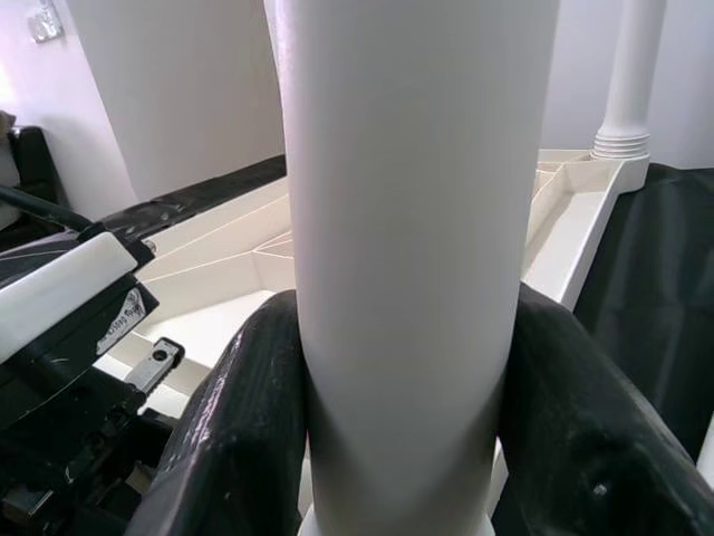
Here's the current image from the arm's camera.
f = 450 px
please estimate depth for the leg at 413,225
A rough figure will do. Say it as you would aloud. fifty-seven millimetres
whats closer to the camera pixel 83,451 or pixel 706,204 pixel 83,451
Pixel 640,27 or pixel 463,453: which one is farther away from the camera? pixel 640,27
